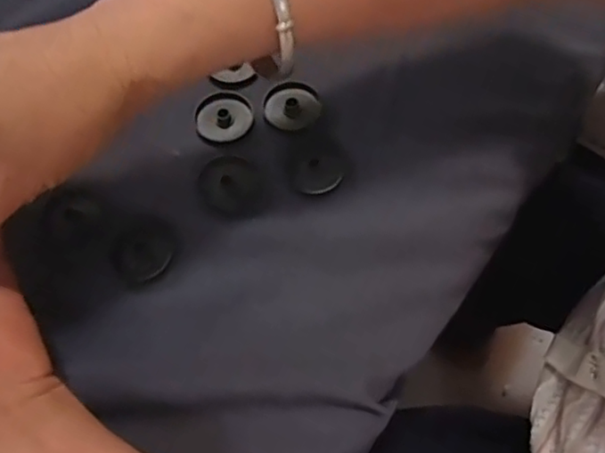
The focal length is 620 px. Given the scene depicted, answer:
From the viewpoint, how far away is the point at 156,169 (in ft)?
1.12

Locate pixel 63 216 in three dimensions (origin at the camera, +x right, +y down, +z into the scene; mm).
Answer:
(-124, -5, 326)

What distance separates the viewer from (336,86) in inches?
13.90

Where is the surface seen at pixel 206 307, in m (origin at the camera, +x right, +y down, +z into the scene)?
(-0.048, 0.040, 0.310)

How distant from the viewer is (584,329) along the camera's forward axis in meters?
0.37

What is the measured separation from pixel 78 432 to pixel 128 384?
3.7 cm

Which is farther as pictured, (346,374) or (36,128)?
(346,374)

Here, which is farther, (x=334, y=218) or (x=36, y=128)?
(x=334, y=218)

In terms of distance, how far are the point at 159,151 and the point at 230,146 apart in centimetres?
3.9

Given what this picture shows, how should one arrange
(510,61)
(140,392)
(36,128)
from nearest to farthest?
1. (36,128)
2. (140,392)
3. (510,61)

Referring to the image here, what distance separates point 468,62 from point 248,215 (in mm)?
155

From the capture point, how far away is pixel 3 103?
228 millimetres

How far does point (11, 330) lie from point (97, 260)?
6.4cm

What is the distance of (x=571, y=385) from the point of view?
34.1 centimetres

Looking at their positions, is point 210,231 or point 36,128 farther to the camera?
point 210,231

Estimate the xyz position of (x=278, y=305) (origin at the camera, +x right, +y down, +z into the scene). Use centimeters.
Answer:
(-1.2, 4.0, 31.2)

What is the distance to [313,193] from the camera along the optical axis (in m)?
0.33

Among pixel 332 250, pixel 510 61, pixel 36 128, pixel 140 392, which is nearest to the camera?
pixel 36 128

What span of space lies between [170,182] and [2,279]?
0.312ft

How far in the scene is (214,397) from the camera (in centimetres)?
28.7

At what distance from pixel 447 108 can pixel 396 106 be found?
0.095 feet

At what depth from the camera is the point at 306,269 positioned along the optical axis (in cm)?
31.9

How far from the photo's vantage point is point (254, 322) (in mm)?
307
